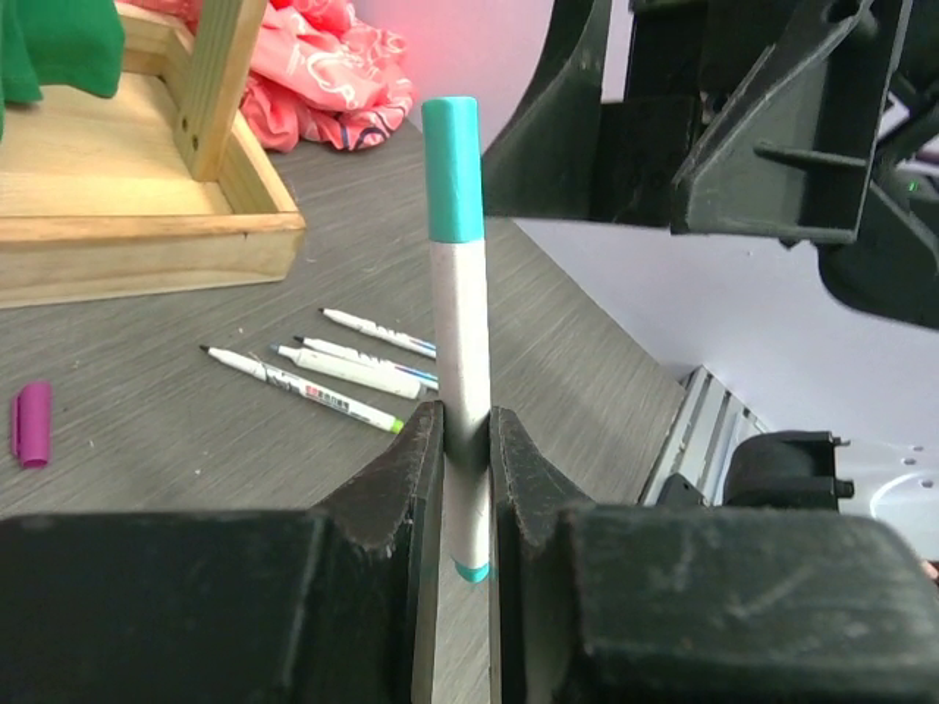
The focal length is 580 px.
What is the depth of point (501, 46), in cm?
64.4
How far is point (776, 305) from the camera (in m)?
0.62
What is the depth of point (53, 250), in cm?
28.6
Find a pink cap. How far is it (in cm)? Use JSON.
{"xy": [31, 414], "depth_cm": 26.7}
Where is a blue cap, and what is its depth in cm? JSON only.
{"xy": [451, 118], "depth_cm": 11.7}
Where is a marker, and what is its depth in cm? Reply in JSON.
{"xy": [258, 370], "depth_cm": 35.1}
